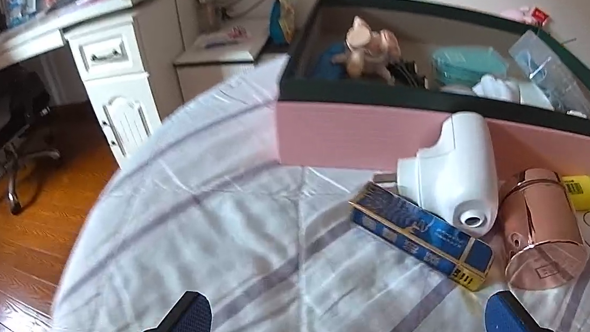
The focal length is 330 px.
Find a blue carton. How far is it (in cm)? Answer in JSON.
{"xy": [420, 240], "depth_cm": 15.8}
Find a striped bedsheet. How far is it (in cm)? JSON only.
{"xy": [299, 329], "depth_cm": 13.5}
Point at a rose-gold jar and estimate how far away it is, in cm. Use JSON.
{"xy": [541, 232], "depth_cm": 13.7}
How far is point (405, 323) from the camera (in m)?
0.139
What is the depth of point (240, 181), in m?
0.192
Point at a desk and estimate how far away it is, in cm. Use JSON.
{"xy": [83, 32], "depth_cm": 67.0}
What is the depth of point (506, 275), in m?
0.153
